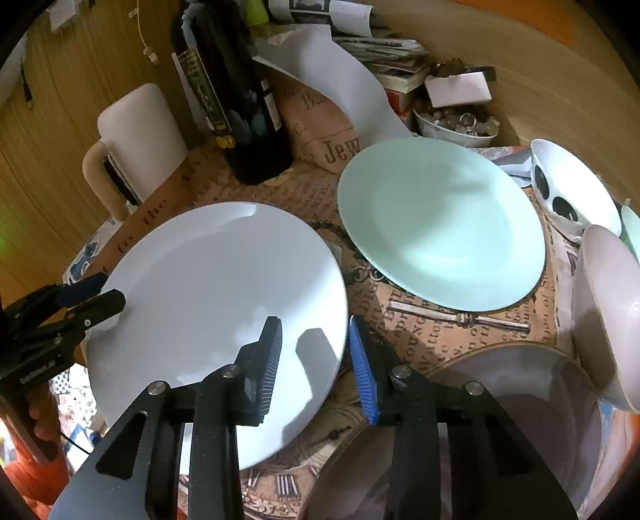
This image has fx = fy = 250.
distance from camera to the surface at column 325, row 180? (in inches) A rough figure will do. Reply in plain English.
I'd estimate 8 inches.
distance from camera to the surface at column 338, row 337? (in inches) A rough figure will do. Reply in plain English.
I'd estimate 5 inches.
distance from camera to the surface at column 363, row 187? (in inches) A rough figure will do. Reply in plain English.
I'd estimate 8 inches.
